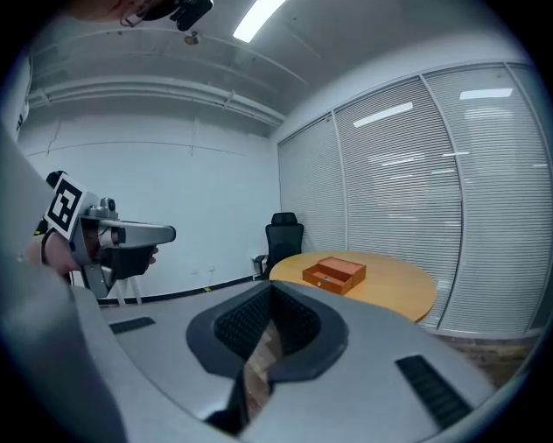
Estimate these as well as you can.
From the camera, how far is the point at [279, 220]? Roughly 1.87 meters from the viewpoint.
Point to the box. [334, 273]
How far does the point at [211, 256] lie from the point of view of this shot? I'd estimate 1.83 meters.
